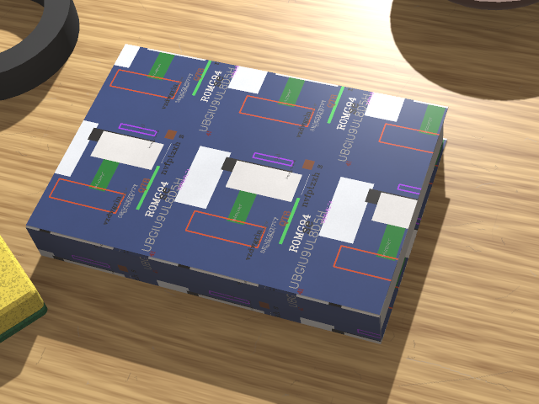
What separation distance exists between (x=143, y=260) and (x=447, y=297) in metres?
0.162

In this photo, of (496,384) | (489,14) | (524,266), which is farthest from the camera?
(489,14)

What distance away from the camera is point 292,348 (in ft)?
1.829

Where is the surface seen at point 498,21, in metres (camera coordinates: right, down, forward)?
(0.144, -0.113, 0.668)

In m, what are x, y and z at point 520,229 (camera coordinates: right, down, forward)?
(0.137, 0.015, 0.582)

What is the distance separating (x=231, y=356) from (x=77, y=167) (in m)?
0.140

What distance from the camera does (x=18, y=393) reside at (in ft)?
1.840

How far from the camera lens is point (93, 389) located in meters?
0.557

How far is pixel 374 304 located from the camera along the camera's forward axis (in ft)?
1.745

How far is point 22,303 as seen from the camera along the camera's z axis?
22.28 inches

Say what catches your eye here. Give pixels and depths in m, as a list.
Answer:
- book (246, 188): 0.581 m

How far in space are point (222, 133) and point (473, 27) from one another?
7.13 inches

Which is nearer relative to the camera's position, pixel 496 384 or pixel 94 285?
pixel 496 384

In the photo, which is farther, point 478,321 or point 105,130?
point 105,130

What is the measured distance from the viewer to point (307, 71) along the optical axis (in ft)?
2.175

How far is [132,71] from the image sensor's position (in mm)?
638

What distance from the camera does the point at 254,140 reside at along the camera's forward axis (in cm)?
59.9
